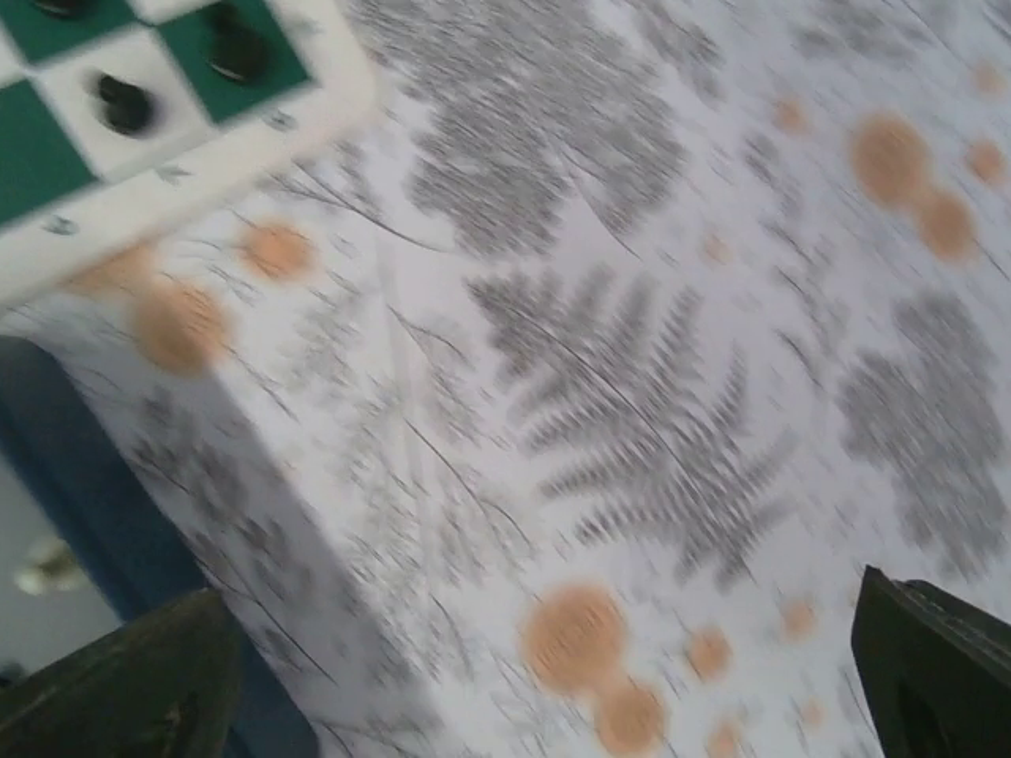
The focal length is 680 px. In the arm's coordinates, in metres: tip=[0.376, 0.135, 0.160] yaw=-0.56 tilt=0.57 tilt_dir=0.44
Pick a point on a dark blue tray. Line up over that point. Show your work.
Dark blue tray: pixel (29, 409)
Going straight down, the gripper lands at: (427, 493)
Offset right in the picture: about -0.105 m
Offset up in the picture: about 0.031 m
Picture right, in the arm's axes = (cos(yaw), sin(yaw)) = (cos(-0.56), sin(-0.56)) = (0.847, -0.531)
Picture up, in the arm's axes = (-sin(yaw), cos(yaw)) = (0.531, 0.847)
Move = offset right * picture right + offset up * picture up = -0.105 * (0.847, -0.531) + 0.031 * (0.531, 0.847) = (-0.072, 0.082) m
Goal = tip + move = (0.376, 0.135) + (-0.072, 0.082) = (0.304, 0.217) m
Distance to move = sqrt((-0.072)^2 + 0.082^2) = 0.109 m
Lined up to begin with (within 0.02 m)? 0.109 >= 0.02, so no
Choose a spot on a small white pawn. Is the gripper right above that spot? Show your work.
Small white pawn: pixel (48, 575)
Going straight down, the gripper lands at: (427, 493)
Offset right in the picture: about -0.112 m
Offset up in the picture: about -0.018 m
Picture right, in the arm's axes = (cos(yaw), sin(yaw)) = (cos(-0.56), sin(-0.56)) = (0.847, -0.531)
Picture up, in the arm's axes = (-sin(yaw), cos(yaw)) = (0.531, 0.847)
Move = offset right * picture right + offset up * picture up = -0.112 * (0.847, -0.531) + (-0.018) * (0.531, 0.847) = (-0.104, 0.044) m
Goal = tip + move = (0.376, 0.135) + (-0.104, 0.044) = (0.272, 0.179) m
Distance to move = sqrt((-0.104)^2 + 0.044^2) = 0.113 m
Lined up (within 0.02 m)? 0.113 >= 0.02, so no
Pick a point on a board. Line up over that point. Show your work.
Board: pixel (19, 190)
Going straight down, the gripper lands at: (427, 493)
Offset right in the picture: about -0.122 m
Offset up in the picture: about 0.097 m
Picture right, in the arm's axes = (cos(yaw), sin(yaw)) = (cos(-0.56), sin(-0.56)) = (0.847, -0.531)
Picture up, in the arm's axes = (-sin(yaw), cos(yaw)) = (0.531, 0.847)
Move = offset right * picture right + offset up * picture up = -0.122 * (0.847, -0.531) + 0.097 * (0.531, 0.847) = (-0.052, 0.147) m
Goal = tip + move = (0.376, 0.135) + (-0.052, 0.147) = (0.324, 0.282) m
Distance to move = sqrt((-0.052)^2 + 0.147^2) = 0.156 m
Lined up to begin with (within 0.02 m)? 0.156 >= 0.02, so no
